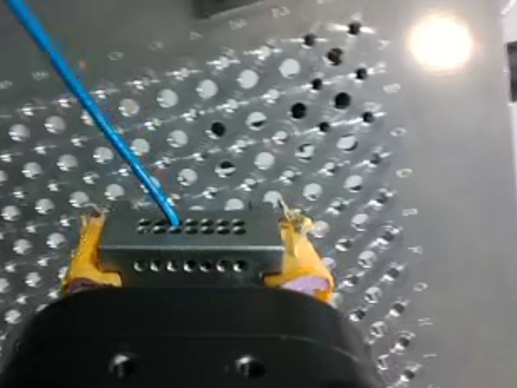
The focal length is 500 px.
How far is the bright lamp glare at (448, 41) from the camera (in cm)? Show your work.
Actual size ≈ 2.9 cm
Edge pixels: (409, 41), (472, 41)
Apparent size = 472 − 409 = 63 px
Distance from the camera = focal length × actual size / apparent size = 500 × 2.9 / 63 = 23.0 cm
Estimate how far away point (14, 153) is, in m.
0.266
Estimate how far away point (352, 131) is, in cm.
25.7
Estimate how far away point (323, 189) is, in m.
0.269
